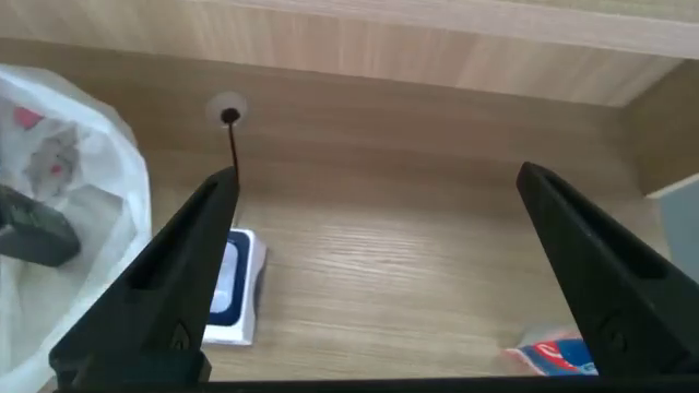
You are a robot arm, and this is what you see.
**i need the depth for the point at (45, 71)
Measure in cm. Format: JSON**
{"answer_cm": 38.3}

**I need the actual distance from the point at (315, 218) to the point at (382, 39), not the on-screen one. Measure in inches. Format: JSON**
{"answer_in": 9.6}

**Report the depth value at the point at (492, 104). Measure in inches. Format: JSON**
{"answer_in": 21.0}

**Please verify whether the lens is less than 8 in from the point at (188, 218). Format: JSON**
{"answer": true}

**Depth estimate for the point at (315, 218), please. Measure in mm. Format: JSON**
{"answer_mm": 443}

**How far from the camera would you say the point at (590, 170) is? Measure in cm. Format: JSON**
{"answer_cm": 49.7}

